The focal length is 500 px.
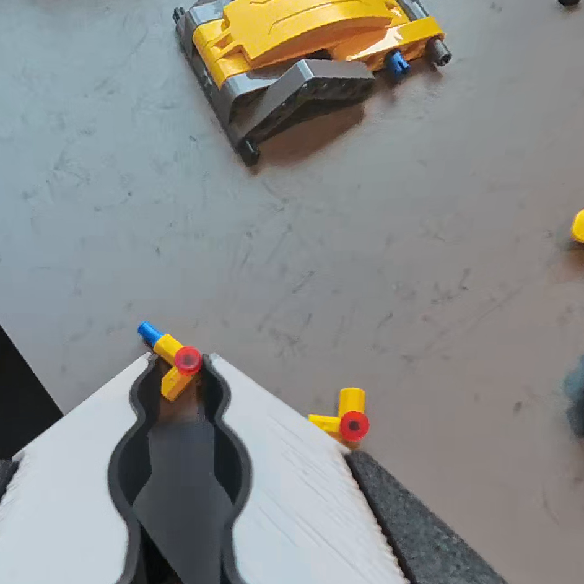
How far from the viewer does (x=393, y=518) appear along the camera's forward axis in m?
0.08

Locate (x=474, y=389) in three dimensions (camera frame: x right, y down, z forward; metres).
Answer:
(0.051, 0.031, 0.158)

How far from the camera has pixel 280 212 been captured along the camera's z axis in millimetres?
179

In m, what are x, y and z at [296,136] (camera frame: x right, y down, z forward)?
(-0.002, -0.049, 0.193)

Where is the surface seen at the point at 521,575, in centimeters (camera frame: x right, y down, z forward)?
(6.1, 7.7, 13.5)

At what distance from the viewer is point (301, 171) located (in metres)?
0.19

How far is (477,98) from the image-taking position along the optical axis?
8.12 inches

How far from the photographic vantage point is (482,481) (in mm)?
145

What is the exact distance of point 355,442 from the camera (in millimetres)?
145

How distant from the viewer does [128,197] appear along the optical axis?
176 mm

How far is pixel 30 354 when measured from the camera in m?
0.15

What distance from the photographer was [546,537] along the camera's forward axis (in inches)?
5.53
